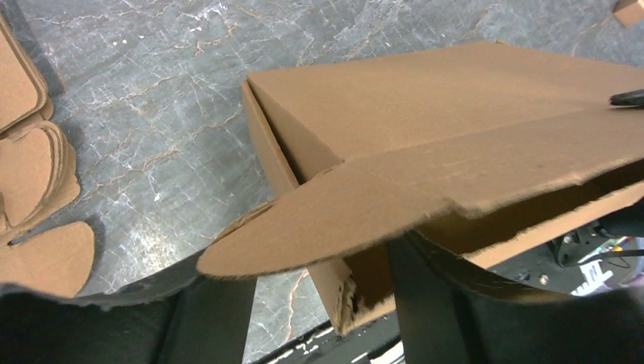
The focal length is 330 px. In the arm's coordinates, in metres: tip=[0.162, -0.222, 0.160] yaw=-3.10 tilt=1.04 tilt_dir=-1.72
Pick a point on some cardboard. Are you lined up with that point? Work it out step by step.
Cardboard: at (45, 265)
Spot straight below the gripper: (273, 224)
Offset right in the image ≈ -0.164 m
Offset up in the image ≈ -0.028 m
Image right, in the arm's axes = (cos(yaw), sin(yaw)) = (cos(-3.10), sin(-3.10)) = (-0.999, -0.042)
Image up, in the arm's axes = (-sin(yaw), cos(yaw)) = (0.042, -0.999)
Move = offset right * image right + offset up * image up = -0.164 * (-0.999, -0.042) + (-0.028) * (0.042, -0.999) = (0.163, 0.035) m
Target = tip + move = (0.162, -0.222) + (0.163, 0.035) = (0.325, -0.187) m
Distance to move = sqrt(0.163^2 + 0.035^2) = 0.167 m
Lined up (within 0.02 m)? 0.167 >= 0.02, so no
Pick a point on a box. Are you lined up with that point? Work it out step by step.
Box: at (381, 136)
Spot straight below the gripper: (273, 224)
Offset right in the image ≈ 0.017 m
Offset up in the image ≈ 0.035 m
Image right, in the arm's axes = (cos(yaw), sin(yaw)) = (cos(-3.10), sin(-3.10)) = (-0.999, -0.042)
Image up, in the arm's axes = (-sin(yaw), cos(yaw)) = (0.042, -0.999)
Move = offset right * image right + offset up * image up = 0.017 * (-0.999, -0.042) + 0.035 * (0.042, -0.999) = (-0.016, -0.036) m
Target = tip + move = (0.162, -0.222) + (-0.016, -0.036) = (0.146, -0.258) m
Distance to move = sqrt((-0.016)^2 + (-0.036)^2) = 0.039 m
Lined up (within 0.02 m)? 0.039 >= 0.02, so no
